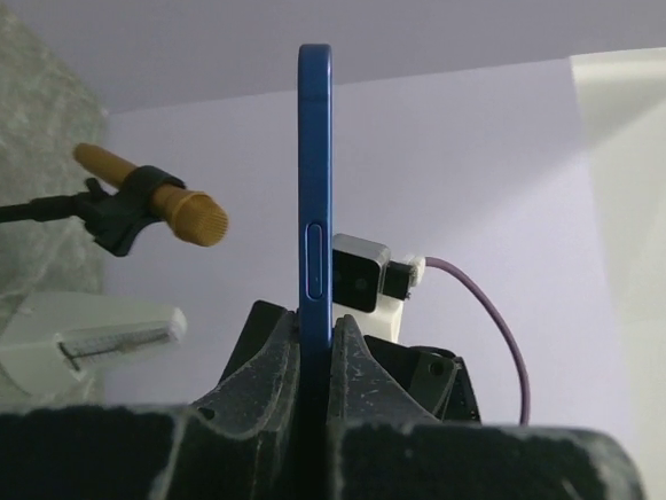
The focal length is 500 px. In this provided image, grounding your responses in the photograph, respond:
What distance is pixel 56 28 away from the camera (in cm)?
72.5

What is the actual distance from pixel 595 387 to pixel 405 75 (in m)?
0.652

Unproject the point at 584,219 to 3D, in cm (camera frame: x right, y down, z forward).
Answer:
(45.3, -5.4, 87.9)

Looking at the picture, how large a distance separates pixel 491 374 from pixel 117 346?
582 millimetres

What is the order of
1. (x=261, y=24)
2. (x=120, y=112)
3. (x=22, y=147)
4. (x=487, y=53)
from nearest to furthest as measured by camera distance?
(x=22, y=147), (x=261, y=24), (x=487, y=53), (x=120, y=112)

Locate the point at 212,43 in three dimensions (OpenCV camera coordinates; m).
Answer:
(-0.189, -0.325, 0.787)

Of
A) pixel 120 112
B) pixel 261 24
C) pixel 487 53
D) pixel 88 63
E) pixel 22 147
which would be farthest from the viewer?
pixel 120 112

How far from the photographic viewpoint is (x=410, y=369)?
0.918 ft

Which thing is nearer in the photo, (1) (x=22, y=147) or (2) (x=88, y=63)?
(1) (x=22, y=147)

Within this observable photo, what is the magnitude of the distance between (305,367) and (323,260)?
27 mm

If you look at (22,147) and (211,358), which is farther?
(211,358)

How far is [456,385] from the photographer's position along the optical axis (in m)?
0.346

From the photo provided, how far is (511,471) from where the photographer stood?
0.031 meters

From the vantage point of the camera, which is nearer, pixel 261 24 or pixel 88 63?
pixel 261 24

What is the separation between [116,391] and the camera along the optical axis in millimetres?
828

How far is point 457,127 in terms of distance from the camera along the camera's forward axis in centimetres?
90.6

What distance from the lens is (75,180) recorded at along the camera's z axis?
0.793m

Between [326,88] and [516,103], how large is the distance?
2.972ft

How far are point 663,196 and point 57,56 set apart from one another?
1074mm

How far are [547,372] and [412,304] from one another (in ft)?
0.855

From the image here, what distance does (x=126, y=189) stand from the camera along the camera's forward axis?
1.586 feet

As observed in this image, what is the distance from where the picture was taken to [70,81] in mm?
814

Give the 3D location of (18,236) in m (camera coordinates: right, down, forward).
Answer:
(-0.403, -0.017, 0.641)
